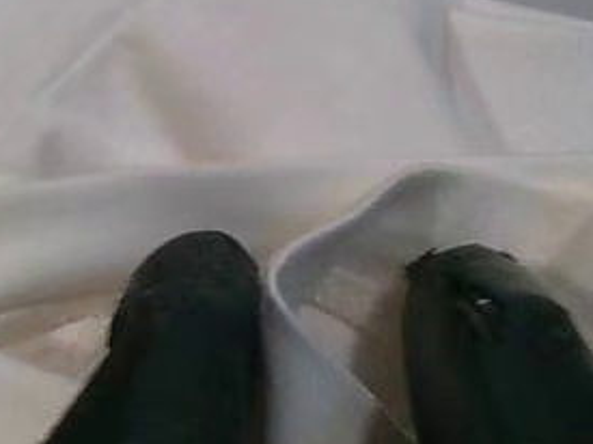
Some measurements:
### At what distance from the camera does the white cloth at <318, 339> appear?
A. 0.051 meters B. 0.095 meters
B.

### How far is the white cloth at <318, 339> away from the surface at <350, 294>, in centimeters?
0.7 centimeters.

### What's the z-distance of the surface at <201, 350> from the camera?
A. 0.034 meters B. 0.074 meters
B.

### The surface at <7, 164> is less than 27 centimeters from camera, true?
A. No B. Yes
B.

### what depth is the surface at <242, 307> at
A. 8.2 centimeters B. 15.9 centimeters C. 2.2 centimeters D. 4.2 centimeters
A.

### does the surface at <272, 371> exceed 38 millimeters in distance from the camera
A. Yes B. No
A.

